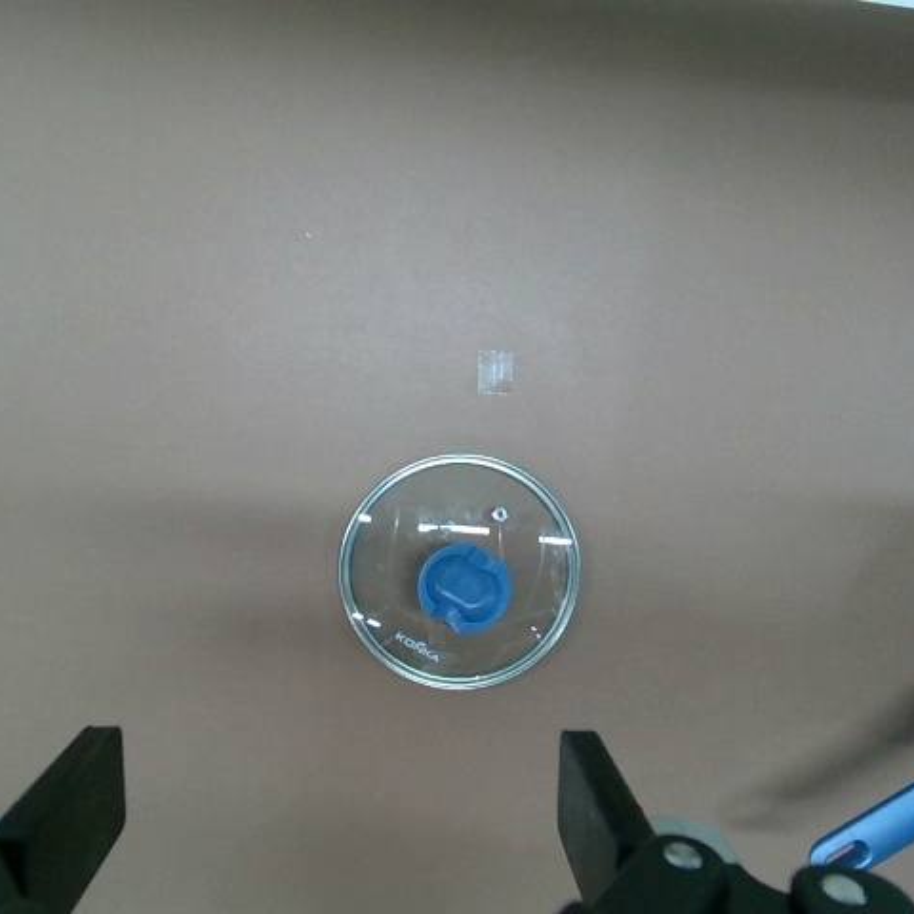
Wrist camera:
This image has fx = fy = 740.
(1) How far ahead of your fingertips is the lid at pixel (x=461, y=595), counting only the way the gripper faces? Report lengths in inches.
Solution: Roughly 12.2in.
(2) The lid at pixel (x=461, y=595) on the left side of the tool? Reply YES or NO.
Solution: NO
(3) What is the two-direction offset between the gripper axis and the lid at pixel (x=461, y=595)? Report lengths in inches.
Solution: 2.2in to the right and 1.9in down.
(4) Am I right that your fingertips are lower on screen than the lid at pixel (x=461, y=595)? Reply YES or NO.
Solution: YES.
